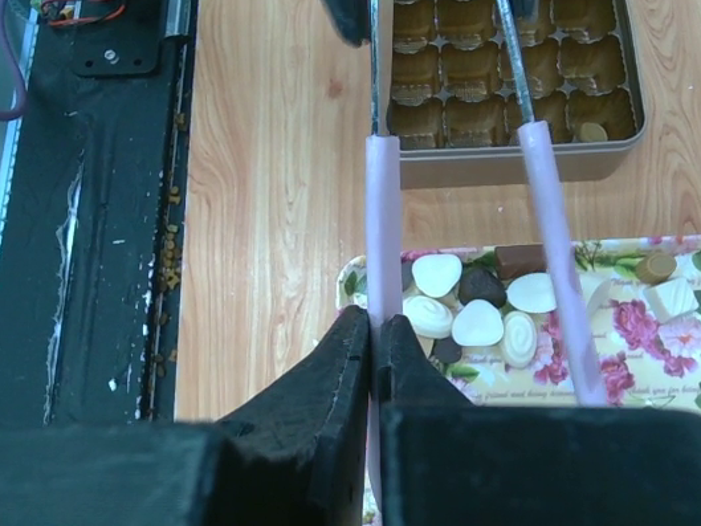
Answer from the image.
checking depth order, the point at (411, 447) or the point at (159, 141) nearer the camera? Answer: The point at (411, 447)
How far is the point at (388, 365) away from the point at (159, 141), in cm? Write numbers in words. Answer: Forty centimetres
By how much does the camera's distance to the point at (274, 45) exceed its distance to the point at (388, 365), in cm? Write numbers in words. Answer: Thirty-six centimetres
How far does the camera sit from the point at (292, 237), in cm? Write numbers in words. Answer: Forty-three centimetres
